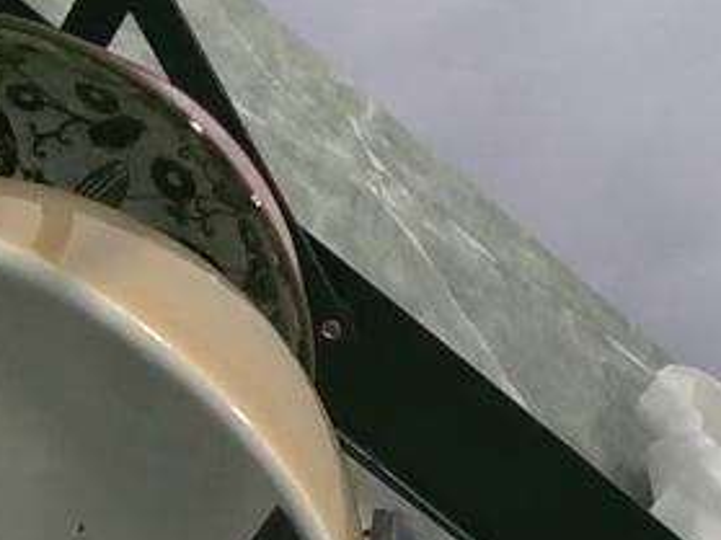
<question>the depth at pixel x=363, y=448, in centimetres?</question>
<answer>29.2 cm.</answer>
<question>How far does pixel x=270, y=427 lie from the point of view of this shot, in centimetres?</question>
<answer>11.2 cm.</answer>
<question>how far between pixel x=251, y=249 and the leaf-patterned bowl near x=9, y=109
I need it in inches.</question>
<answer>2.1 in.</answer>
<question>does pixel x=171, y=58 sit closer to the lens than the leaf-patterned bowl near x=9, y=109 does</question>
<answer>No.</answer>
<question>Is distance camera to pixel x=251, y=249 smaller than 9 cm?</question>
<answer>No.</answer>
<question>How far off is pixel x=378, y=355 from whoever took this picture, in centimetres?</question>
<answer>27.8 cm.</answer>
